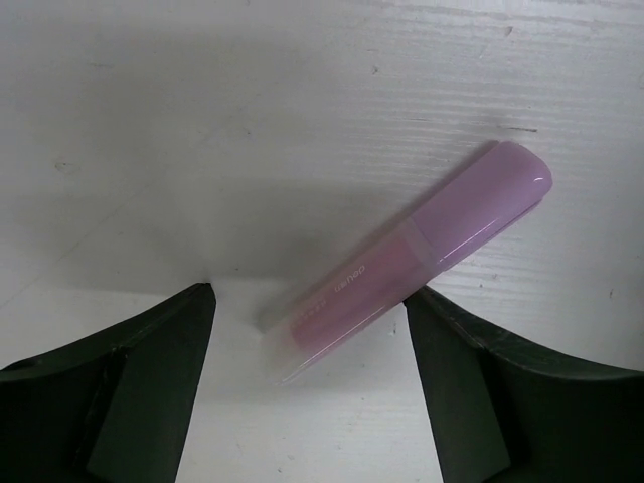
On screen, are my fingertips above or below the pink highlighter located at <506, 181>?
below

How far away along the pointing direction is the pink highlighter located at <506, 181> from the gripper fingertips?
12 mm

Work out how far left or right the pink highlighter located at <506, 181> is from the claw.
right 63 mm

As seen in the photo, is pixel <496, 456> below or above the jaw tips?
below

